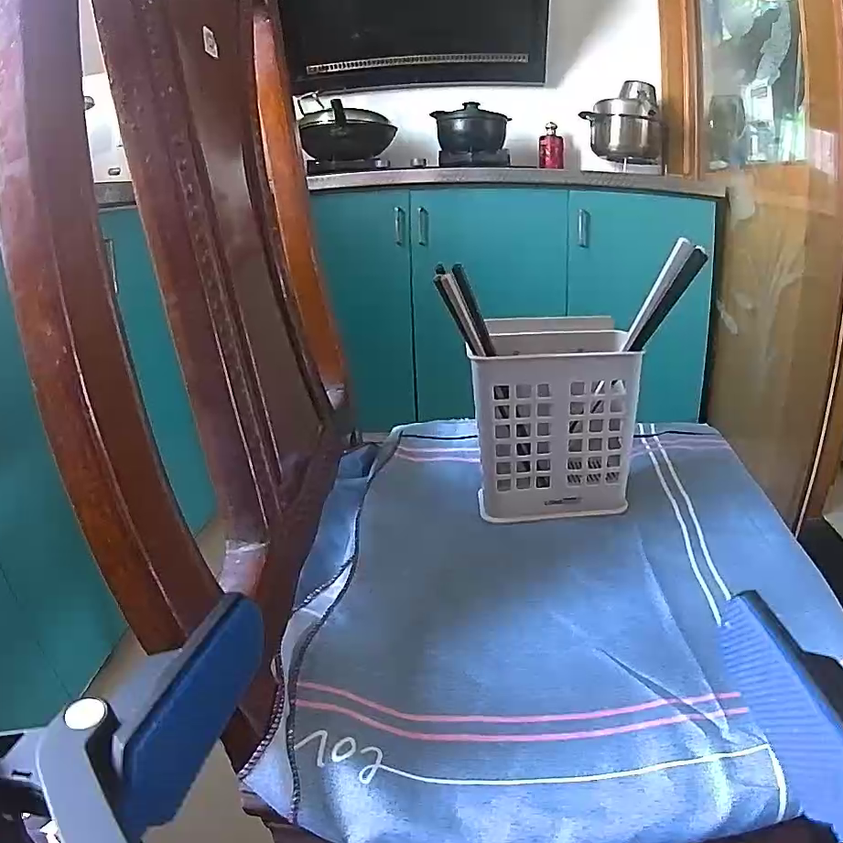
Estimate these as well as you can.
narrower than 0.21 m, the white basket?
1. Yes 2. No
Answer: 1
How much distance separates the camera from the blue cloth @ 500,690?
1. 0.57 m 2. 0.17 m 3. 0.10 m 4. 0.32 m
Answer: 4
